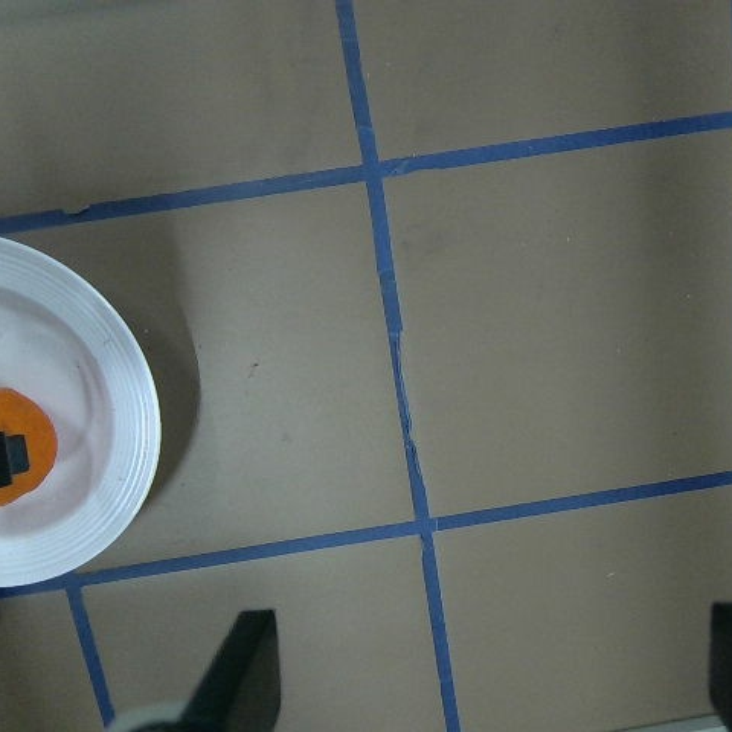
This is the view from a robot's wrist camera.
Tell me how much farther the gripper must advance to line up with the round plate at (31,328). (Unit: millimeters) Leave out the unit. 281
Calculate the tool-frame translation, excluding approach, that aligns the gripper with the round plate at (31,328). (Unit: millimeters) 263 to the left; 56 up
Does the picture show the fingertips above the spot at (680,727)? yes
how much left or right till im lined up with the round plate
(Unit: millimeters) 263 to the left
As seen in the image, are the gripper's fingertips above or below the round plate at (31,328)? below
